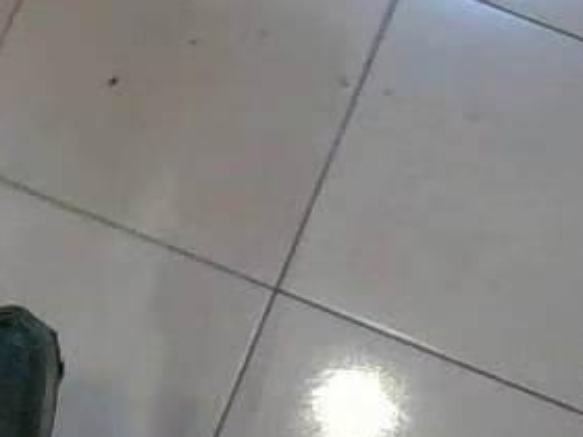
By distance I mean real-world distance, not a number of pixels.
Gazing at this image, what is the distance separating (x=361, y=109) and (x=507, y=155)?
0.12 metres

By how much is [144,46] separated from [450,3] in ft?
0.84

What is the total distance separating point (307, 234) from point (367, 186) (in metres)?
0.06

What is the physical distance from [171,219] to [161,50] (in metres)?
0.14

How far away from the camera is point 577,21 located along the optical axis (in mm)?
744

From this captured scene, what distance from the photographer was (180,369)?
656 millimetres

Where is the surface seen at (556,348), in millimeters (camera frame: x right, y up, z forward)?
(210, -104, 679)

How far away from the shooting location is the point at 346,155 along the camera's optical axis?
2.311ft

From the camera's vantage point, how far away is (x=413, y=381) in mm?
665

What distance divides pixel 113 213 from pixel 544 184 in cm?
35.0

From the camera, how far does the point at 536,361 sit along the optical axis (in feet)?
2.21

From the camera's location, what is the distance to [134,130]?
70.0cm

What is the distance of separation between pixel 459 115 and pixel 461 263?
12.3cm

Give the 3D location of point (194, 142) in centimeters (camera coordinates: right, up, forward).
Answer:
(-7.9, 6.0, 70.1)

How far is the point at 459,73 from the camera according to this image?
2.387 feet

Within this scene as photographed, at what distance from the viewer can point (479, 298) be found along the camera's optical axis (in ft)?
2.24

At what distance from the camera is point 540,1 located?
0.75 m

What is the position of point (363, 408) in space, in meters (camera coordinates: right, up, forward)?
(0.056, -0.150, 0.660)
